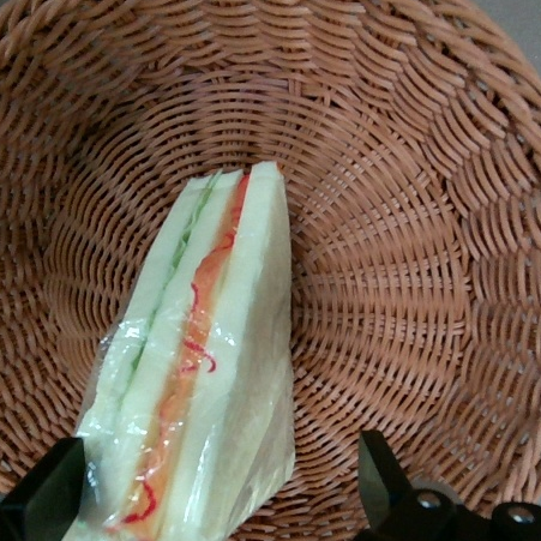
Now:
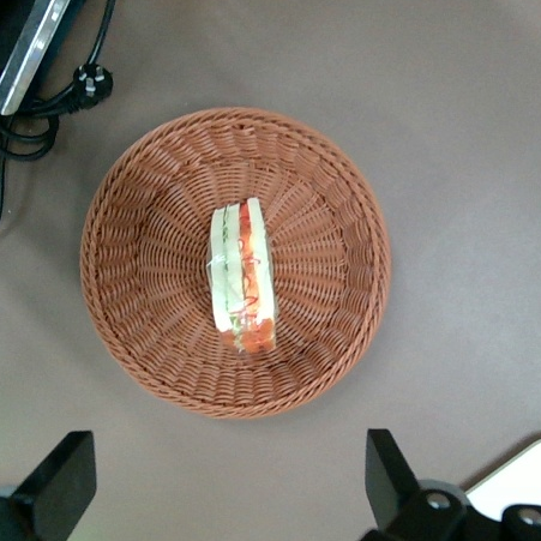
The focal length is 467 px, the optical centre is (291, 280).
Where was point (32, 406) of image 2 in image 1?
out of view
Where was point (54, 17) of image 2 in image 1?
out of view
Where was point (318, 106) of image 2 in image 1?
out of view
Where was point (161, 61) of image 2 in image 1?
out of view
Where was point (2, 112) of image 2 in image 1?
out of view
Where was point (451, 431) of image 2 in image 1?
out of view
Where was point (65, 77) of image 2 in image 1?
out of view
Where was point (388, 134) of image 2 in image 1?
out of view
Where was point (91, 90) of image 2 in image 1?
out of view
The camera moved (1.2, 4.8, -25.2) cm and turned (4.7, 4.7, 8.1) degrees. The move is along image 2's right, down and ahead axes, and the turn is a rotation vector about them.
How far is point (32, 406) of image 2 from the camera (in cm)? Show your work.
Same point in image 1: out of view, so can't triangulate
Depth by eye ≈ 52.6 cm
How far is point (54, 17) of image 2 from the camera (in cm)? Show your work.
Same point in image 1: out of view, so can't triangulate
Depth by eye ≈ 38.0 cm
